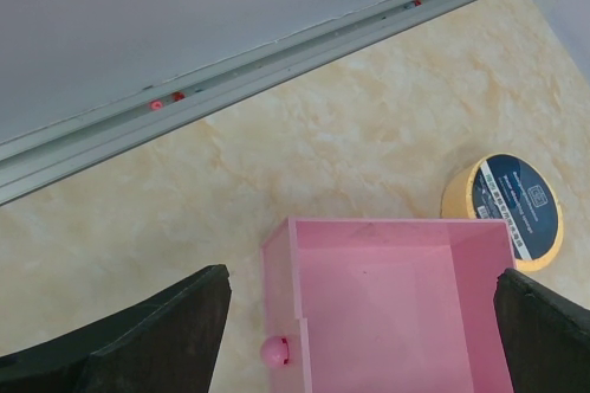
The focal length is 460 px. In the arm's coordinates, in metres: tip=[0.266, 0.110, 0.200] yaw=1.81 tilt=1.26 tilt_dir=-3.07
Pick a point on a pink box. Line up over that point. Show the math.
Pink box: pixel (382, 350)
Spot straight below the gripper: (234, 336)
Gap right in the image ≈ 0.107 m
Gap up in the image ≈ -0.007 m
Image right, in the arm's axes = (cos(yaw), sin(yaw)) = (cos(1.81), sin(1.81)) = (-0.237, 0.972)
Image up, in the arm's axes = (-sin(yaw), cos(yaw)) = (-0.972, -0.237)
Move = gap right × image right + gap up × image up = 0.107 × (-0.237, 0.972) + (-0.007) × (-0.972, -0.237) = (-0.019, 0.106) m
Target = tip + move = (0.266, 0.110) + (-0.019, 0.106) = (0.247, 0.216) m
Length of the move = √((-0.019)² + 0.106²) = 0.108 m
Lined up already (within 0.02 m)? 0.108 ≥ 0.02, so no
